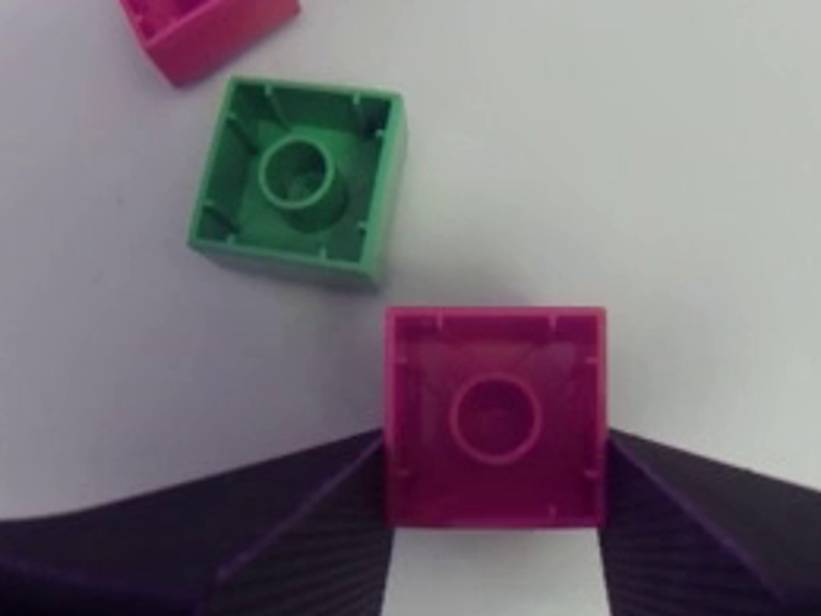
[request] Planning a pinch grasp: is the magenta brick at (494, 371) narrower than the 5.3 centimeters finger gap?
[reply] Yes
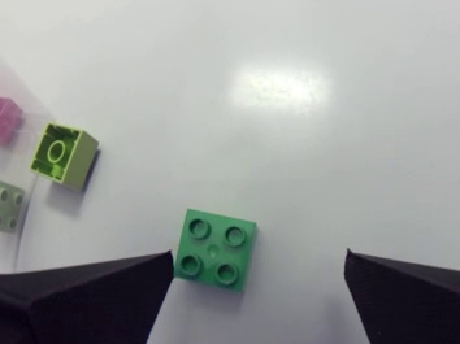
[request] Planning a pinch grasp: is the teal brick at (216, 236) narrower than the 1.4 centimeters finger gap?
[reply] No
